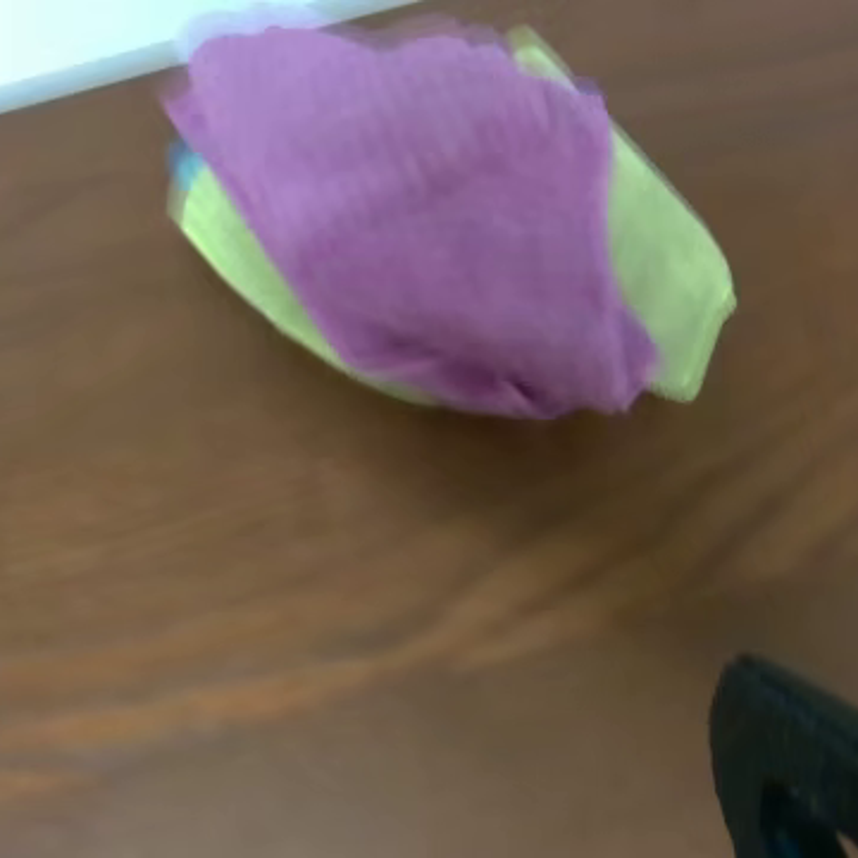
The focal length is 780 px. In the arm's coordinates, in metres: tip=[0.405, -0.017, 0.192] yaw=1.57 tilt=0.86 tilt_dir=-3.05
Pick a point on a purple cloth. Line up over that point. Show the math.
Purple cloth: pixel (413, 163)
Going straight down, the gripper lands at: (392, 754)
Gap right in the image ~ 0.015 m
Gap up in the image ~ 0.205 m
Image right, in the arm's axes = (cos(yaw), sin(yaw)) = (cos(1.57), sin(1.57)) = (0.001, 1.000)
Image up, in the arm's axes = (-sin(yaw), cos(yaw)) = (-1.000, 0.001)
Move = gap right * image right + gap up * image up = 0.015 * (0.001, 1.000) + 0.205 * (-1.000, 0.001) = (-0.205, 0.015) m
New position = tip + move = (0.405, -0.017) + (-0.205, 0.015) = (0.200, -0.002) m
Distance to move = sqrt((-0.205)**2 + 0.015**2) = 0.206 m
Lined up before moving (within 0.02 m)? 0.206 >= 0.02, so no
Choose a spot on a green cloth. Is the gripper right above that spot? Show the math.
Green cloth: pixel (666, 258)
Going straight down, the gripper lands at: (392, 754)
Gap right in the image ~ 0.115 m
Gap up in the image ~ 0.183 m
Image right, in the arm's axes = (cos(yaw), sin(yaw)) = (cos(1.57), sin(1.57)) = (0.001, 1.000)
Image up, in the arm's axes = (-sin(yaw), cos(yaw)) = (-1.000, 0.001)
Move = gap right * image right + gap up * image up = 0.115 * (0.001, 1.000) + 0.183 * (-1.000, 0.001) = (-0.183, 0.115) m
New position = tip + move = (0.405, -0.017) + (-0.183, 0.115) = (0.222, 0.098) m
Distance to move = sqrt((-0.183)**2 + 0.115**2) = 0.216 m
Lined up (within 0.02 m)? 0.216 >= 0.02, so no
